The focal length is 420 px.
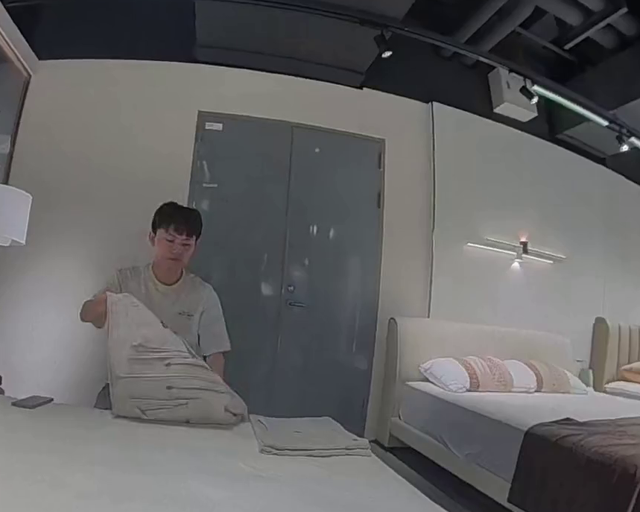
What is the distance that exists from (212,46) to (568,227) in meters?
3.500

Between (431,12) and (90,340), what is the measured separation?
3.877 meters

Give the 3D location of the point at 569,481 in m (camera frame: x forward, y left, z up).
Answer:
(1.254, -0.960, -0.757)

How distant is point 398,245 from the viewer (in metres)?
3.230

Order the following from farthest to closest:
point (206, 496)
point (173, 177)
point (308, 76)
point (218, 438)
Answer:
1. point (308, 76)
2. point (173, 177)
3. point (218, 438)
4. point (206, 496)

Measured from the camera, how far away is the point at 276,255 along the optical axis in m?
2.951

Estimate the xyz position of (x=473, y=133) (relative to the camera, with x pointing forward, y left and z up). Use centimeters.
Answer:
(357.7, -137.2, 110.2)

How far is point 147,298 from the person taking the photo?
1522mm

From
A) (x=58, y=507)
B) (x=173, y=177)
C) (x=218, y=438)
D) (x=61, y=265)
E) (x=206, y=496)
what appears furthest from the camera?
(x=173, y=177)

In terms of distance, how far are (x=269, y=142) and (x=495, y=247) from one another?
2010 mm

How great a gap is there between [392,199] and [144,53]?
221.1 cm

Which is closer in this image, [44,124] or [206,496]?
[206,496]

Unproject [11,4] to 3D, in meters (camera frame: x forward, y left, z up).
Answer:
(2.633, 2.480, 2.357)

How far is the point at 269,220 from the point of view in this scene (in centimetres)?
297.0

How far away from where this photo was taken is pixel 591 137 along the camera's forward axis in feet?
12.434

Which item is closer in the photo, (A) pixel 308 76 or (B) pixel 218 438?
(B) pixel 218 438

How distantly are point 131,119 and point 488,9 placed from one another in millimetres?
2904

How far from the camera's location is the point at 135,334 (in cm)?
108.0

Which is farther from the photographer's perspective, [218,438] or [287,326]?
[287,326]

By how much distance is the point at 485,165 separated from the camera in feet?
11.661

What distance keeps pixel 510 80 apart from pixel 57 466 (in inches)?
168.88

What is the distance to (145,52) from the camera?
9.509ft

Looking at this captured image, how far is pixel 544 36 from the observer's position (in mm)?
3673
